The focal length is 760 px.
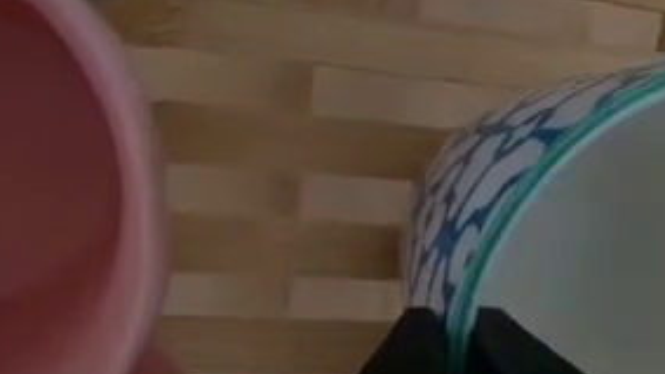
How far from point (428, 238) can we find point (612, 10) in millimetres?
110

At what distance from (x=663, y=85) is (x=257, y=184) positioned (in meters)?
0.118

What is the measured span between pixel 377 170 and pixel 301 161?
0.020 metres

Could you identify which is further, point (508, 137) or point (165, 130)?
point (165, 130)

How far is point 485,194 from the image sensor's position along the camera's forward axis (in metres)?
0.114

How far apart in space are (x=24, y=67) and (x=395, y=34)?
0.289 feet

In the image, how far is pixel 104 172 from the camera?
0.182 m

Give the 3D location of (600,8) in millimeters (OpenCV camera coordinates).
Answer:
(74, -49, 207)

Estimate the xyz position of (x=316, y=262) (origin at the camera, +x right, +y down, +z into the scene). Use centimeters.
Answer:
(-0.4, 2.0, 20.0)

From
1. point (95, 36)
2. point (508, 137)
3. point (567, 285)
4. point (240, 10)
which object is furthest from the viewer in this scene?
point (240, 10)

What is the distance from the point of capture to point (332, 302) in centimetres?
20.2

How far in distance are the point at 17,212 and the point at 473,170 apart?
0.108 metres

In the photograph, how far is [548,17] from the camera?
8.06 inches

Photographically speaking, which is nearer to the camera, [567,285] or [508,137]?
[508,137]

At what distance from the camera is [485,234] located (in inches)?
3.93

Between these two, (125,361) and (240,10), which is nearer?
(125,361)

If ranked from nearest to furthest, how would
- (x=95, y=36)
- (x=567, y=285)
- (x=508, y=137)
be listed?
(x=95, y=36)
(x=508, y=137)
(x=567, y=285)

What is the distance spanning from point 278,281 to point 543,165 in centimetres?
11.3

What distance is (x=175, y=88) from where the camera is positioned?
18.9 centimetres

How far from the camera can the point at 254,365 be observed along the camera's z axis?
200 mm

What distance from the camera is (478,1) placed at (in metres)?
0.200

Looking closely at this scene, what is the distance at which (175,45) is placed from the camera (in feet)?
0.615

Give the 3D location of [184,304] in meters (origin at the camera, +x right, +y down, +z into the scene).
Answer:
(-0.037, 0.030, 0.195)
